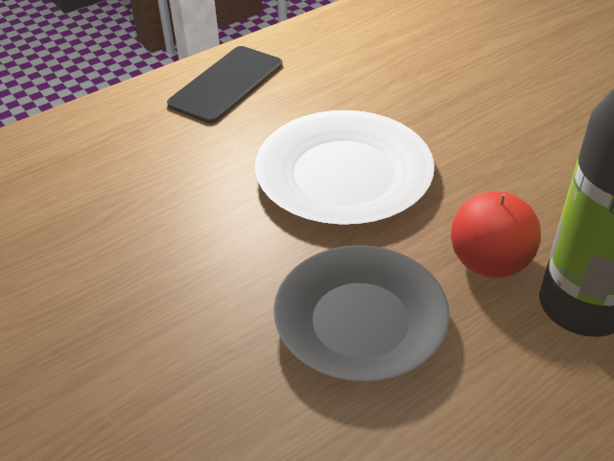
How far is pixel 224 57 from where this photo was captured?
0.936 meters

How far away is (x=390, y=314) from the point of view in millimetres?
644

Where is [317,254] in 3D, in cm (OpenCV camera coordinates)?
(0.9, 2.1, 67.6)

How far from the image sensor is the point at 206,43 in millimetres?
2170

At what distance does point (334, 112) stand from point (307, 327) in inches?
11.56

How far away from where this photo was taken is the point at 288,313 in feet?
2.078

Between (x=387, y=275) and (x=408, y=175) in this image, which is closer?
(x=387, y=275)

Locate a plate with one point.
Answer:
[361, 313]

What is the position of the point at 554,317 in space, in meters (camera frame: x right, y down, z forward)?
(0.208, 0.073, 0.636)

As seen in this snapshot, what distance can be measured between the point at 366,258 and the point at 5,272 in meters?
0.331

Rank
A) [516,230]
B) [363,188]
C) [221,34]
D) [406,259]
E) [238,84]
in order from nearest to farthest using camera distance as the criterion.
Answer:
[516,230] < [406,259] < [363,188] < [238,84] < [221,34]

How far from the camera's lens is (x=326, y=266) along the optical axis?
2.205 ft

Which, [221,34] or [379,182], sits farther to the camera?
[221,34]

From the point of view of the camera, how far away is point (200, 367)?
61.4cm

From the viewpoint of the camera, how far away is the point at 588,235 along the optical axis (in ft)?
1.845

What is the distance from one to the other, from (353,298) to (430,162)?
0.189 metres

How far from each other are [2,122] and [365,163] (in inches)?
68.86

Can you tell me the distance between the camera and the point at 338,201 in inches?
29.45
